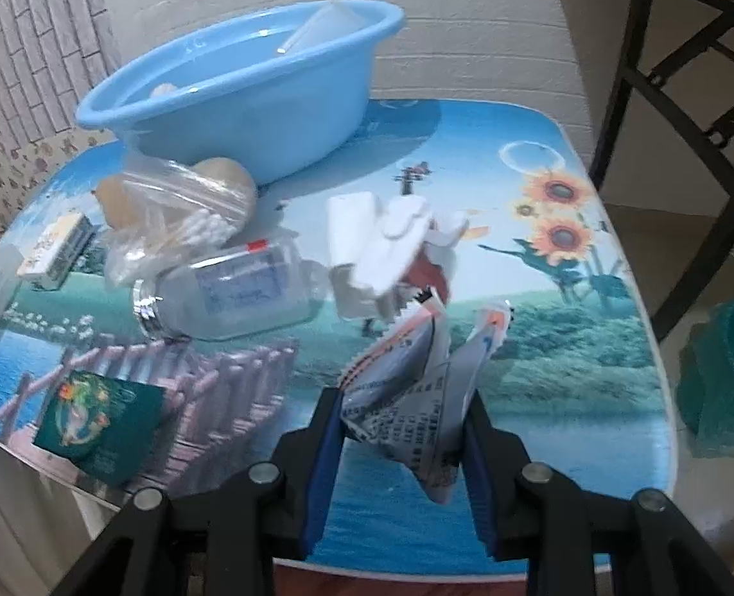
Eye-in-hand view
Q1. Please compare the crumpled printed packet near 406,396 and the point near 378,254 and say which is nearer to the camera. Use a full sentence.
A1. Of the two, the crumpled printed packet near 406,396 and the point near 378,254, the one nearest the camera is the crumpled printed packet.

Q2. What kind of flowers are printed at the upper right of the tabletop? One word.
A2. Sunflowers

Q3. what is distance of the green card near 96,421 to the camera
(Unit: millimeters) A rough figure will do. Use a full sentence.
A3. Looking through the camera, the green card near 96,421 is about 147 mm away.

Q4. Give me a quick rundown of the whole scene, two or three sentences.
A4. A black two-jaw gripper is holding a crumpled printed wrapper over a table with a colourful landscape print. Around it are a clear bottle lying on its side, a plastic bag, some white plastic-looking items, a small box, a green packet and a big blue basin. A pale brick-patterned wall is behind the table, with dark metal bars to the right.

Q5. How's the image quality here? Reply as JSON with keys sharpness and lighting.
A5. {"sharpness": "slightly soft", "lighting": "adequate indoor light"}

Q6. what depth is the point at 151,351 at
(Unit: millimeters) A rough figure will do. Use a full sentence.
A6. The distance between the lens and the point at 151,351 is 181 mm.

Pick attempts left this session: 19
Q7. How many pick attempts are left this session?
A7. 19 pick attempts

